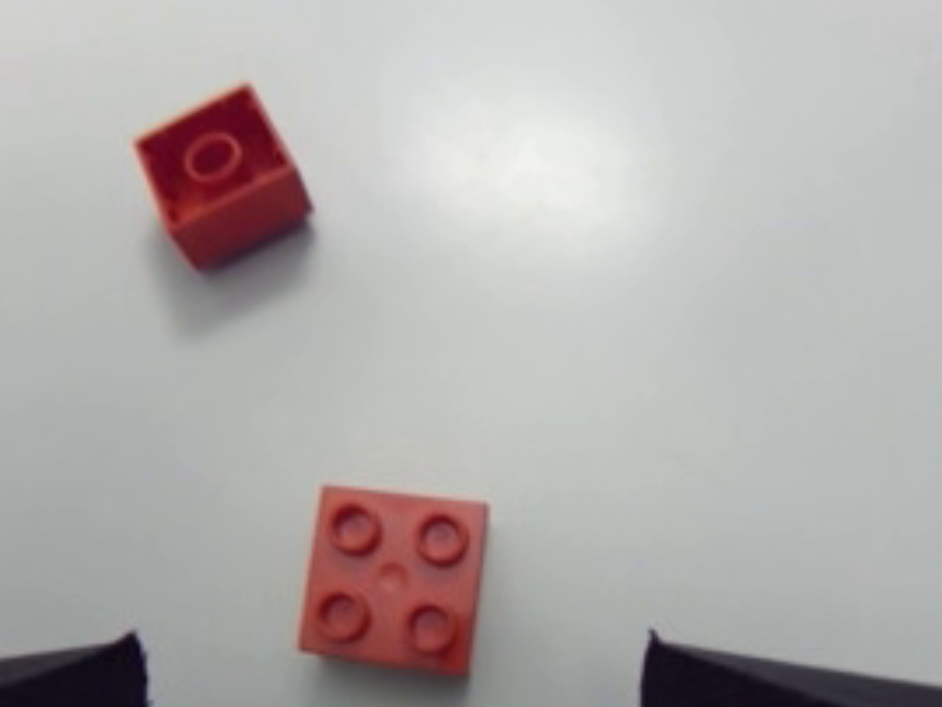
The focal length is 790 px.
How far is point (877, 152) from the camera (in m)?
0.172
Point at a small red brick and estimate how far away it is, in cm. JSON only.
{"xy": [222, 173], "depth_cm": 16.8}
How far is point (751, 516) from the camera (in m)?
0.154
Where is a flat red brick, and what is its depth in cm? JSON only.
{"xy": [393, 579], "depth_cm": 14.3}
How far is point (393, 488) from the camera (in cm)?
16.6
